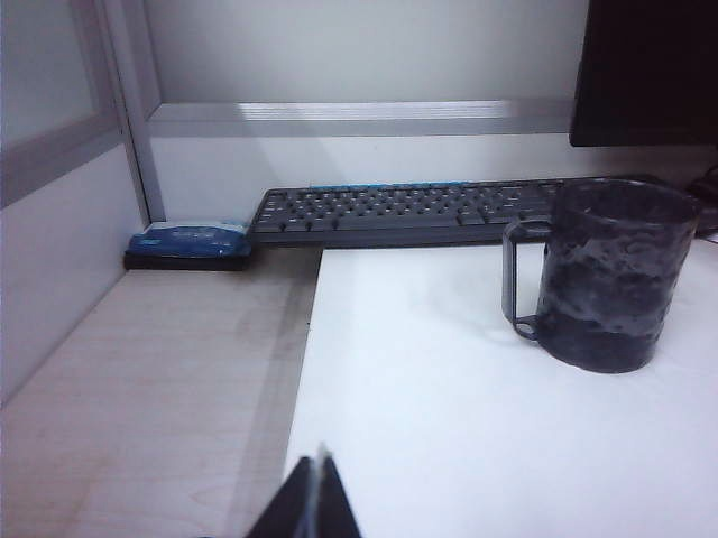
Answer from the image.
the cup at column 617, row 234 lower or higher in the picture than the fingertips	higher
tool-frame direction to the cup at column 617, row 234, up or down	down
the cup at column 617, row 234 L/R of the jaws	right
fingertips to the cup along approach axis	18.0 centimetres
